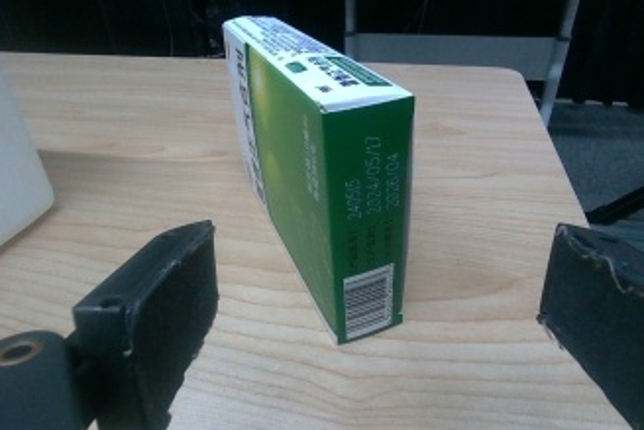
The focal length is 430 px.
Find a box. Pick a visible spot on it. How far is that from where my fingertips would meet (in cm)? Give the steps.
Where the fingertips would meet: pixel (370, 252), depth: about 11.2 cm
Box: pixel (324, 114), depth: about 10.9 cm
Ahead = object depth - fingertip depth = 10.9 - 11.2 = -0.3 cm
Right of the fingertips: about -1.2 cm
Down from the fingertips: about -3.5 cm
Distance = sqrt(ahead^2 + right^2 + down^2) = sqrt((-0.3)^2 + (-1.2)^2 + (-3.5)^2) = 3.7 cm
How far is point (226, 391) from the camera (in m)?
0.146
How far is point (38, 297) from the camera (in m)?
0.186
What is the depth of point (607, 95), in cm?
202.0
